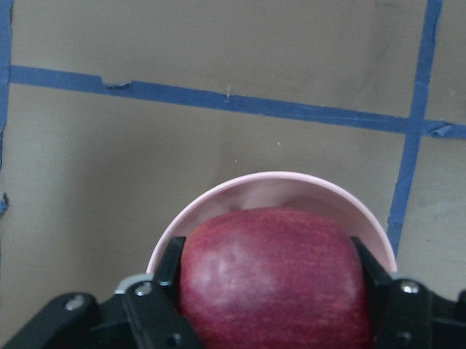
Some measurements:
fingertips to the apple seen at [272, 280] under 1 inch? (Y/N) N
